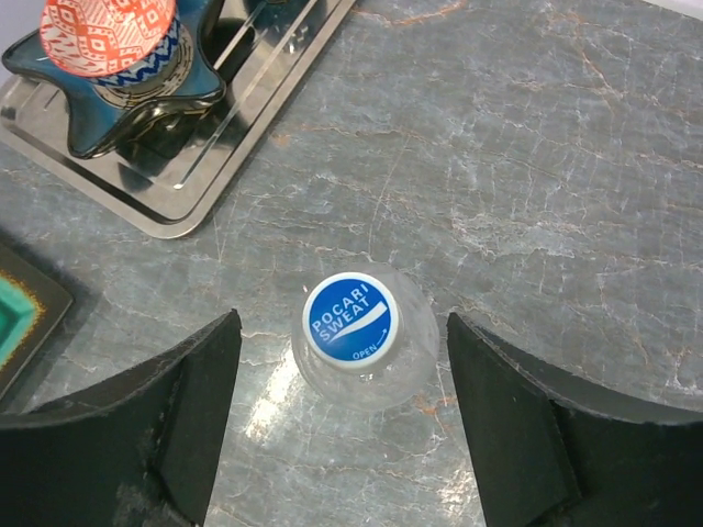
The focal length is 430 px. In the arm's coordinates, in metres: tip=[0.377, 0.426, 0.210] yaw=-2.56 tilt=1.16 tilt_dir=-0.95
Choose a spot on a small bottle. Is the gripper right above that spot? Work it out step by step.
Small bottle: pixel (365, 324)
Where the gripper would land: (343, 324)
Error right in the image: about 0.009 m
Error up in the image: about -0.005 m
Image right, in the arm's axes = (cos(yaw), sin(yaw)) = (cos(-2.56), sin(-2.56)) = (-0.836, -0.549)
Image up, in the arm's axes = (-sin(yaw), cos(yaw)) = (0.549, -0.836)
Move = error right * image right + error up * image up = 0.009 * (-0.836, -0.549) + (-0.005) * (0.549, -0.836) = (-0.010, -0.001) m
Target = tip + move = (0.377, 0.426) + (-0.010, -0.001) = (0.367, 0.425) m
Distance to move = sqrt((-0.010)^2 + (-0.001)^2) = 0.010 m
Lined up (within 0.02 m)? 0.010 < 0.02, so yes
